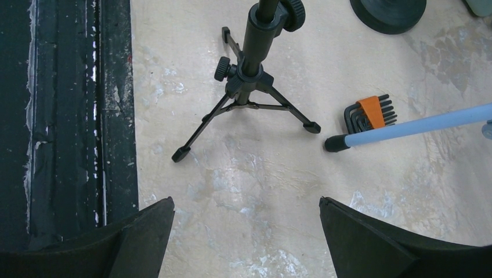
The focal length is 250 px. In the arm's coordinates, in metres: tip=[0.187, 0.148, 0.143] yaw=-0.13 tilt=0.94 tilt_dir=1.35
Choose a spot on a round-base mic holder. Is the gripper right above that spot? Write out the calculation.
Round-base mic holder: at (390, 17)
Where the gripper would land: (231, 199)
Gap right in the image: about 0.211 m
Gap up in the image: about 0.238 m
Image right, in the arm's axes = (cos(yaw), sin(yaw)) = (cos(-0.13), sin(-0.13)) = (0.992, -0.130)
Image up, in the arm's axes = (-sin(yaw), cos(yaw)) = (0.130, 0.992)
Move = gap right * image right + gap up * image up = 0.211 * (0.992, -0.130) + 0.238 * (0.130, 0.992) = (0.240, 0.209) m
Target = tip + move = (0.187, 0.148) + (0.240, 0.209) = (0.427, 0.357) m
Length of the move = sqrt(0.240^2 + 0.209^2) = 0.318 m
Lined up (within 0.02 m)? 0.318 >= 0.02, so no
